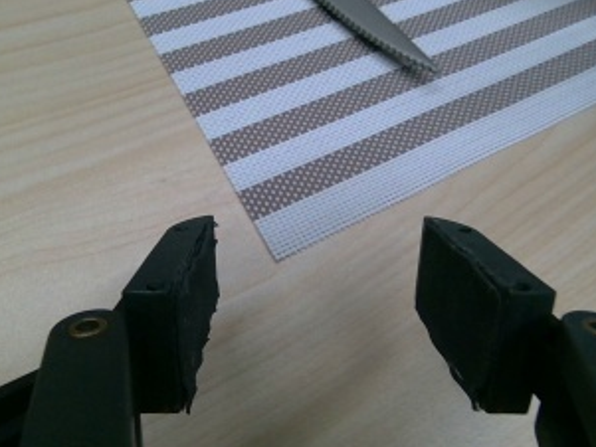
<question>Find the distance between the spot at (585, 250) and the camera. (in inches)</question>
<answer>5.4 in</answer>
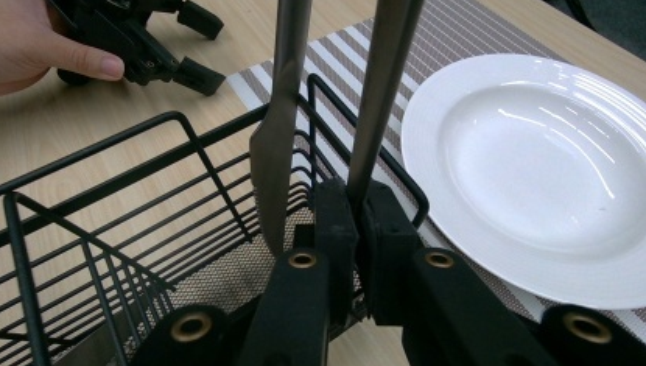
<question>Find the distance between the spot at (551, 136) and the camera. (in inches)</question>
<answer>11.1 in</answer>
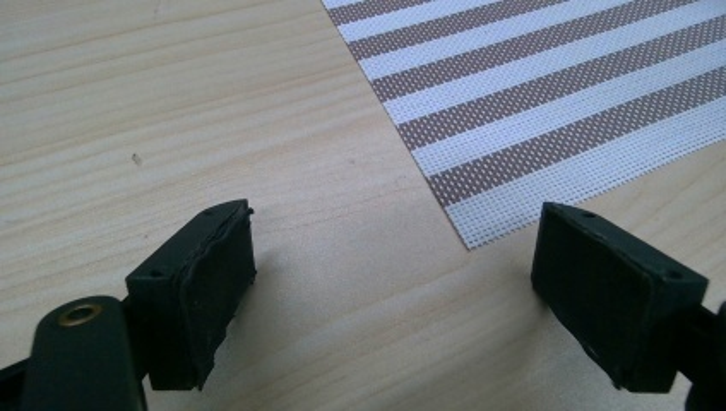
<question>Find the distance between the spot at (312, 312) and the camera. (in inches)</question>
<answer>3.8 in</answer>
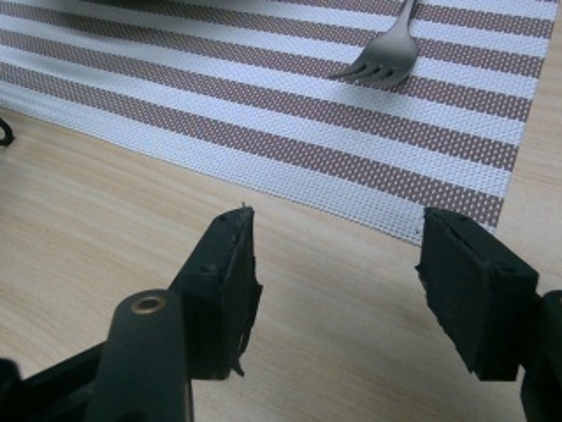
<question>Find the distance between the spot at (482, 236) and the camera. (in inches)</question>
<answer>3.1 in</answer>
